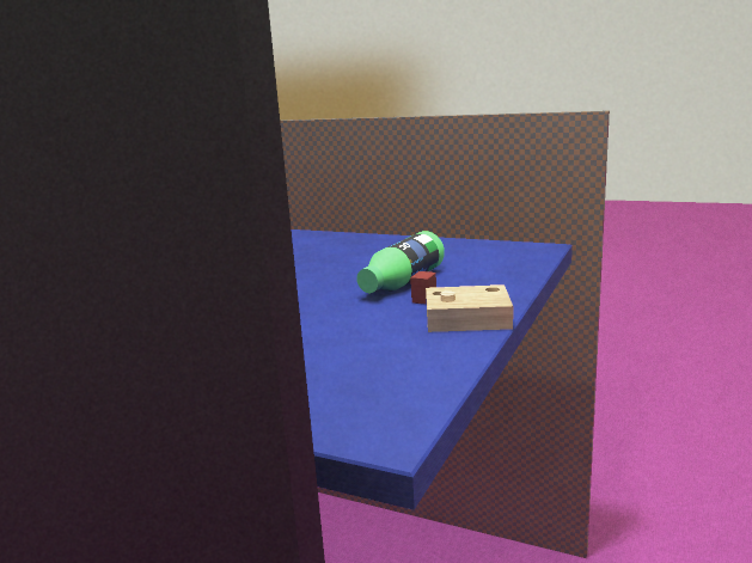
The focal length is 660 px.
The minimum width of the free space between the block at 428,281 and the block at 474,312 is 1.4 cm.
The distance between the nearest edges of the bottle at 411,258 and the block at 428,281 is 2.0 cm.
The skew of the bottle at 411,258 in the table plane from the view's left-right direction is 57°.
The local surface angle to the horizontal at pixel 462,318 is 90°.
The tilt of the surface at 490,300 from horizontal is 1°.
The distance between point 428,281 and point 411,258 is 6.6 cm.
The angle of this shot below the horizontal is 18°.
